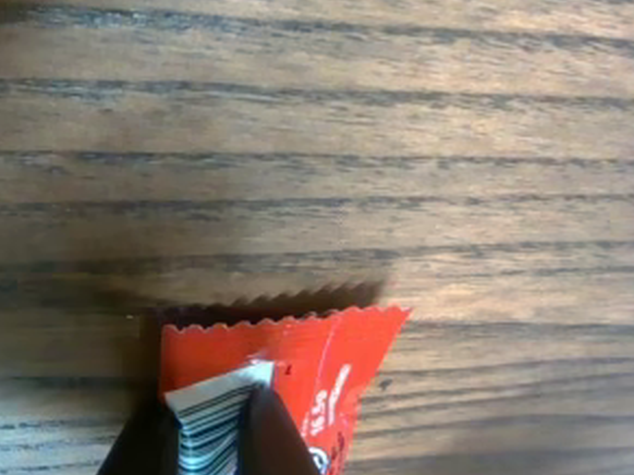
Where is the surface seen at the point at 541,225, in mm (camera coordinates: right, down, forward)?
(32, -2, 110)

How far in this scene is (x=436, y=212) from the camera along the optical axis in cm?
9.8

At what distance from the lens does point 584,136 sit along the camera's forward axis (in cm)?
10.3

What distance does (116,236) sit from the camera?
0.076 m

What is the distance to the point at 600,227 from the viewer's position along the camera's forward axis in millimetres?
117

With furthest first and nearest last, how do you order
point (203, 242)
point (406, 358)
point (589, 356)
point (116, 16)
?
point (589, 356) > point (406, 358) > point (203, 242) > point (116, 16)

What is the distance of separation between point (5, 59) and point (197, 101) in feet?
0.065

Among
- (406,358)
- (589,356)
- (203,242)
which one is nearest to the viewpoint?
(203,242)

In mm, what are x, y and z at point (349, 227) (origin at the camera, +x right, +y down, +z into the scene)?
(4, -1, 92)

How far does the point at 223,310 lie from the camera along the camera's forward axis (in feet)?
0.296

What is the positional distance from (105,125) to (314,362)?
0.047 meters

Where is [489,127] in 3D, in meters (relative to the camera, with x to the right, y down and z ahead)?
(0.021, -0.014, 0.093)

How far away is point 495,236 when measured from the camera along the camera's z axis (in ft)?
0.349

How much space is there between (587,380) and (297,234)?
80 mm

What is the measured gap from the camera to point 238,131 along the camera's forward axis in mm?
76

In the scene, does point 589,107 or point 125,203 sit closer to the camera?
point 125,203

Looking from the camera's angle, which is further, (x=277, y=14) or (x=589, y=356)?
(x=589, y=356)

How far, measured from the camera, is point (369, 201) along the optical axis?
0.091 metres

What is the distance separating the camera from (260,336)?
0.307 ft

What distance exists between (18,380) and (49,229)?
0.021m

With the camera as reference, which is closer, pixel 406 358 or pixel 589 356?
pixel 406 358

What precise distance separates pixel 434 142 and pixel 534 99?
0.048ft
